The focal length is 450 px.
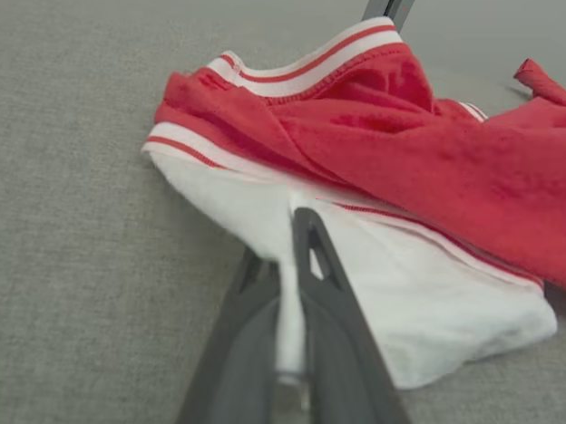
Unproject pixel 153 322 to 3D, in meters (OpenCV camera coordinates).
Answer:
(-0.039, 0.034, 0.139)

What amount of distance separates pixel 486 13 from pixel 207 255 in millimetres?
665

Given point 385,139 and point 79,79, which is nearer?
point 385,139

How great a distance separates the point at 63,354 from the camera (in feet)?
0.416

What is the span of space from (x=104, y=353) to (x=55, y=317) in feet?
0.062

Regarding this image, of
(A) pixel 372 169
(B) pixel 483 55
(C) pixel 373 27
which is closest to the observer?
(A) pixel 372 169

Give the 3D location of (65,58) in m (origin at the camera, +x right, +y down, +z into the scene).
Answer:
(-0.111, -0.079, 0.227)

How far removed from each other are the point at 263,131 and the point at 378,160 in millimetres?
48

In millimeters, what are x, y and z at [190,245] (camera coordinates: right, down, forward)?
(-33, 12, 161)

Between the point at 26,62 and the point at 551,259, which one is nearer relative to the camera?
the point at 551,259

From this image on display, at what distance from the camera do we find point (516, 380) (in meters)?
0.159

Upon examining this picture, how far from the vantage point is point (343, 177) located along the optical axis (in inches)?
6.81

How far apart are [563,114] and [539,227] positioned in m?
0.128

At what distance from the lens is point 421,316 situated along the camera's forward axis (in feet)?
0.462

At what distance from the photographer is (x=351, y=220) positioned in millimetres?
165

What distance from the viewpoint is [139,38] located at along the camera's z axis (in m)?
0.266

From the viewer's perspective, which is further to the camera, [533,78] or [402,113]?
[533,78]

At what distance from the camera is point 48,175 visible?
168 millimetres

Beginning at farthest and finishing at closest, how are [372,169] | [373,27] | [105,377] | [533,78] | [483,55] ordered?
[483,55] > [533,78] > [373,27] > [372,169] > [105,377]

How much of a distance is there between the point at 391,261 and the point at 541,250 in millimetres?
69

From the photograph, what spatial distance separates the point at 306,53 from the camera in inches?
12.44

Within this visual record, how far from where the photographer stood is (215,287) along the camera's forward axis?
0.500ft
